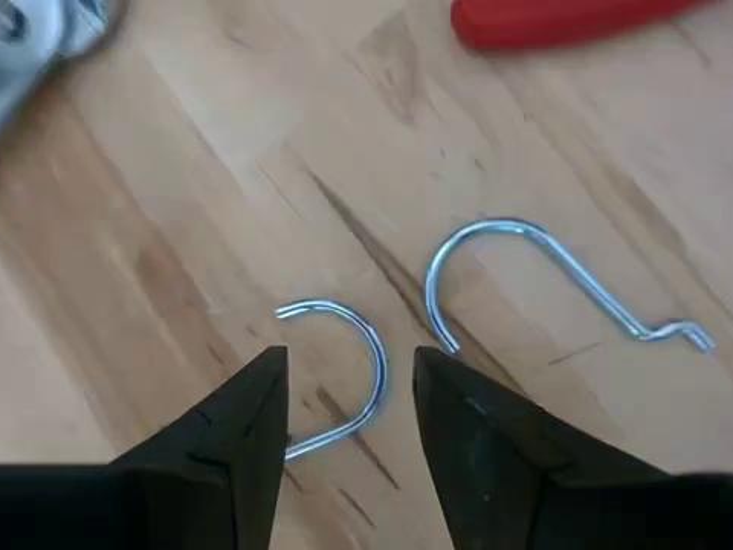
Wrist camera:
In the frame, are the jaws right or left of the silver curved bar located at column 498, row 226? left
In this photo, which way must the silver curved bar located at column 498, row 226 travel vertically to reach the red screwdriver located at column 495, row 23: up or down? up
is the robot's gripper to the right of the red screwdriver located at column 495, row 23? No
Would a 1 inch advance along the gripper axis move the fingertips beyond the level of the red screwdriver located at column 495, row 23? No
